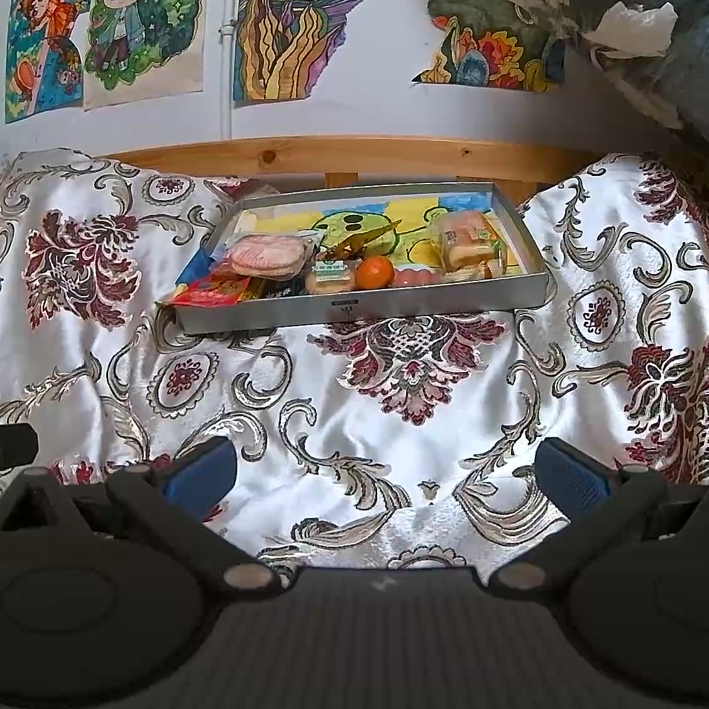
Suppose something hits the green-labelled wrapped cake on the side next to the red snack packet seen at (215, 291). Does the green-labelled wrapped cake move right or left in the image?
right

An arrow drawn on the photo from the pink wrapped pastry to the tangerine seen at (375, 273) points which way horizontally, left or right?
right

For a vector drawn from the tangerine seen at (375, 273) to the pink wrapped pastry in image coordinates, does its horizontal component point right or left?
left

